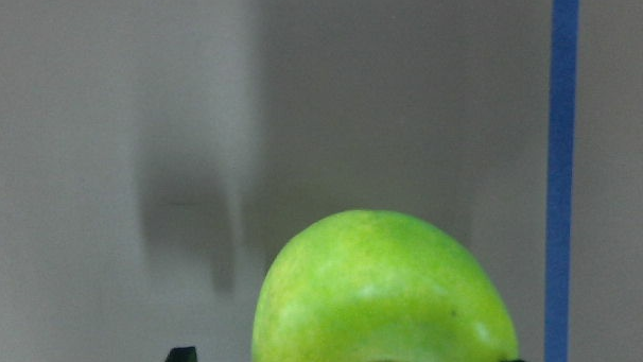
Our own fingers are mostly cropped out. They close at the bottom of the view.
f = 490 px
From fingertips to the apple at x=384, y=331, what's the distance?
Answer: It's 3.8cm.
